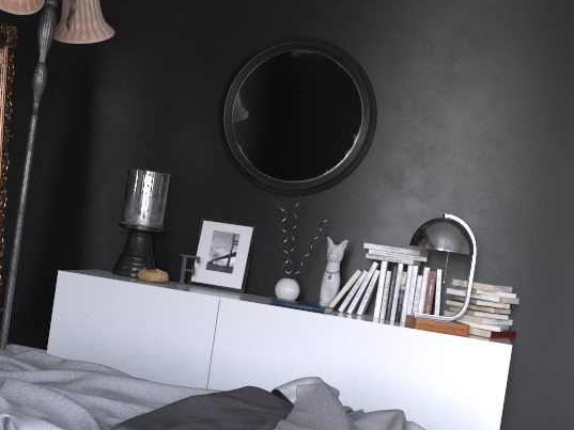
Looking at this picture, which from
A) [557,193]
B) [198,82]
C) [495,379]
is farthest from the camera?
[198,82]

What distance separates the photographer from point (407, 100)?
214 inches

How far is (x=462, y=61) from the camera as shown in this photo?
17.7ft

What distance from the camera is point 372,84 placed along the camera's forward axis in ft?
18.0

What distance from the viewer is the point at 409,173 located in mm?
5424

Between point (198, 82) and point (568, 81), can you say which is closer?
point (568, 81)

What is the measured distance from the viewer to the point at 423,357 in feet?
15.5

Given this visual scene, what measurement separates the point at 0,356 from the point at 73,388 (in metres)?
0.46

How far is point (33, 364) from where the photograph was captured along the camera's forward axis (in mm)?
3243

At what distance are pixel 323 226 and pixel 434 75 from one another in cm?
105

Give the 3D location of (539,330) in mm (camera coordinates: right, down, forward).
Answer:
(1366, 630, 5258)

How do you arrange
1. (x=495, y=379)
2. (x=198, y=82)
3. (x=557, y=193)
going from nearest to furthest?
(x=495, y=379) < (x=557, y=193) < (x=198, y=82)

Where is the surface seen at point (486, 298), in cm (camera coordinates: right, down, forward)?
(102, 43, 494)

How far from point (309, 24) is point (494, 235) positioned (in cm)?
161

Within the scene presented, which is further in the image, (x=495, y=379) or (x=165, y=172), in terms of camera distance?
(x=165, y=172)

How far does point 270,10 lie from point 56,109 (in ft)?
4.81

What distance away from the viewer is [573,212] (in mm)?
5256

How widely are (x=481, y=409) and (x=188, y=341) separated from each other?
4.95 ft

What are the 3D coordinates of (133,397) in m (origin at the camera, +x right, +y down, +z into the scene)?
(-0.48, 0.57, 2.94)

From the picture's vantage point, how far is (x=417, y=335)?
4.73 meters

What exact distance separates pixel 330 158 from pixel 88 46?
168 centimetres

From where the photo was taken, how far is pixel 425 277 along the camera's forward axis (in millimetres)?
5062

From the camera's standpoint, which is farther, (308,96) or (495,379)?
(308,96)
